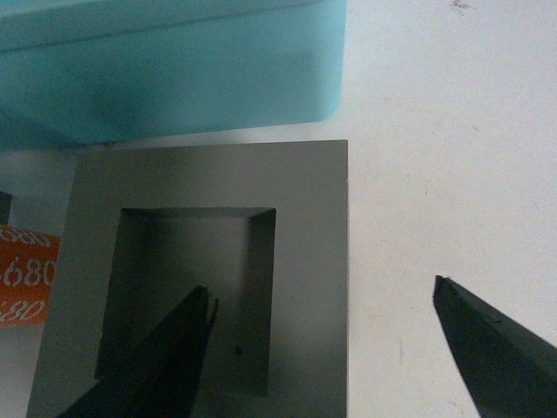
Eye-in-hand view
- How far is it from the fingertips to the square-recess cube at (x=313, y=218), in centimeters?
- Around 2.1 cm.
